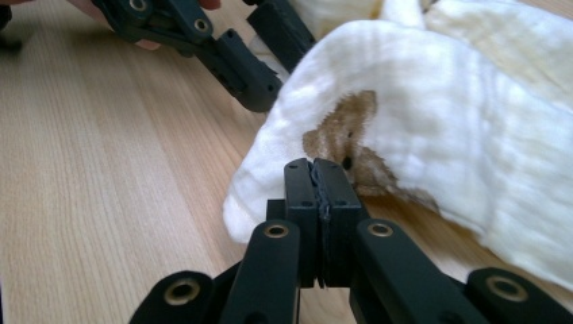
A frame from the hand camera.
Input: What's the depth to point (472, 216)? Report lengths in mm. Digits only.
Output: 113
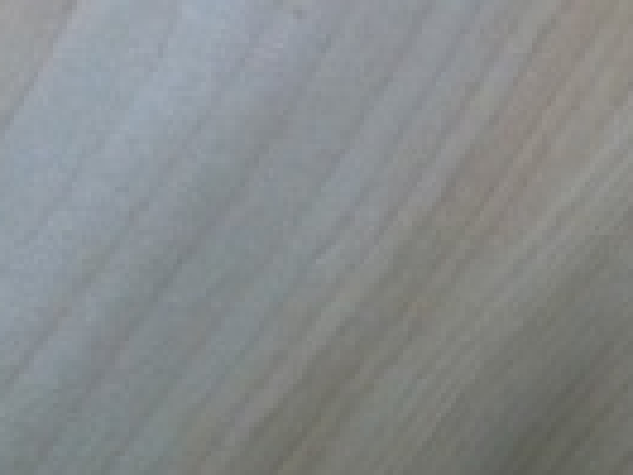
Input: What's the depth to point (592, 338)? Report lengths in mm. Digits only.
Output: 144
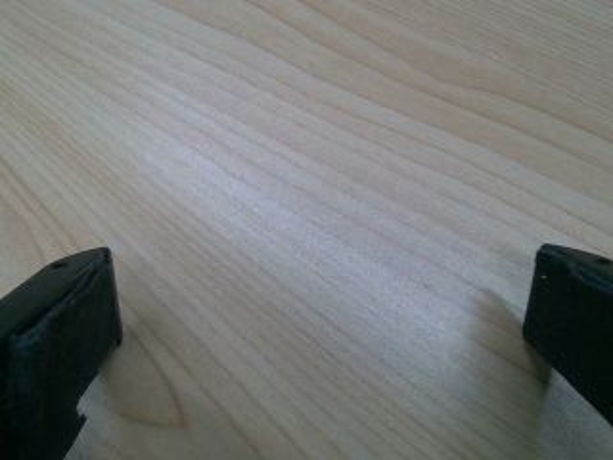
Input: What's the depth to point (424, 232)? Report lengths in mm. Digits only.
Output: 109
